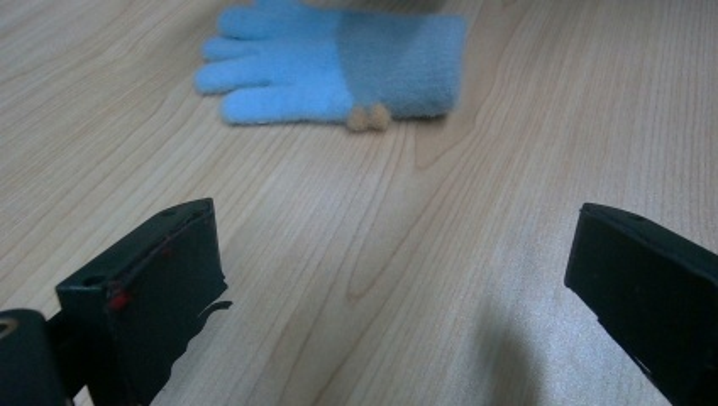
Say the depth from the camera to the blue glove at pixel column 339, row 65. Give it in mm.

The depth is 166 millimetres.

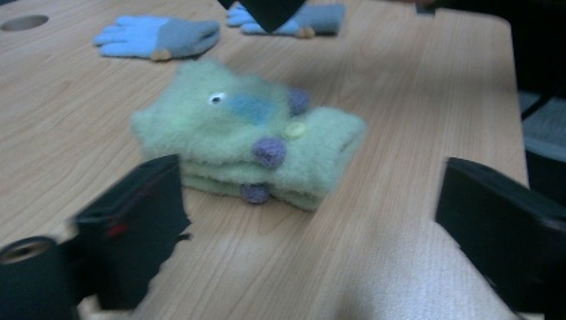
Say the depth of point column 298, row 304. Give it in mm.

The depth is 125 millimetres.

